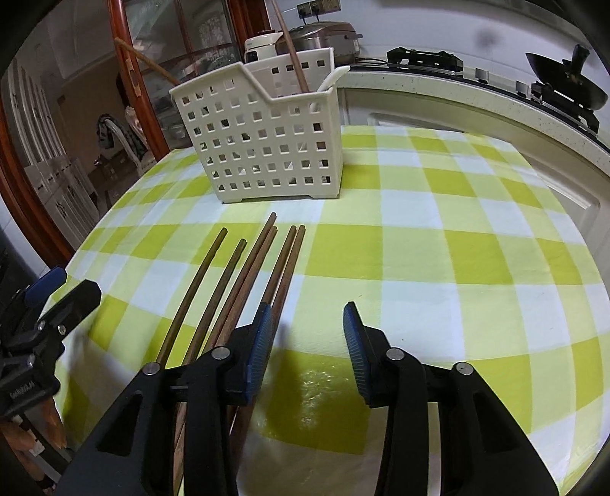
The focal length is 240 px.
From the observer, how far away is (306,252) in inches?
7.50

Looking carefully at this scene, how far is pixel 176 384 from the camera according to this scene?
65 mm

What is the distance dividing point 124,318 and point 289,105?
24.5 cm

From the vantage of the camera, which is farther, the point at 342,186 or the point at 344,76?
the point at 344,76

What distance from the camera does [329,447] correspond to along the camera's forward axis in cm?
9.3

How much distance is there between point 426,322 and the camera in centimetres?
13.2

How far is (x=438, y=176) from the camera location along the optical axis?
0.238 meters

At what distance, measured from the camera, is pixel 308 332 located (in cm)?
14.4

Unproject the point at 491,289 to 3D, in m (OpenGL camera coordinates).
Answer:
(0.137, -0.027, -0.134)

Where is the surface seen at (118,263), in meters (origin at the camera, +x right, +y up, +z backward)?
(-0.243, -0.014, -0.233)

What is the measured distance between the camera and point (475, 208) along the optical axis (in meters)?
0.193

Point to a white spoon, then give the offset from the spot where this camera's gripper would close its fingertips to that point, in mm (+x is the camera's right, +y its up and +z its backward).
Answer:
(333, 77), offset (21, 186, -31)

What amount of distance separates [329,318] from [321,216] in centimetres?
10.4

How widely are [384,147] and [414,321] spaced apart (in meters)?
0.265

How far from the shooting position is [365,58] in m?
0.761

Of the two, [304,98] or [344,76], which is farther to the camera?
[344,76]

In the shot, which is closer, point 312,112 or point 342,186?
point 312,112

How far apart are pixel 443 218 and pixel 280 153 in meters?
0.163

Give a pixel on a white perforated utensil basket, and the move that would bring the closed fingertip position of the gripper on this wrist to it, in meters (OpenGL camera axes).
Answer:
(264, 140), offset (-0.040, 0.137, -0.065)
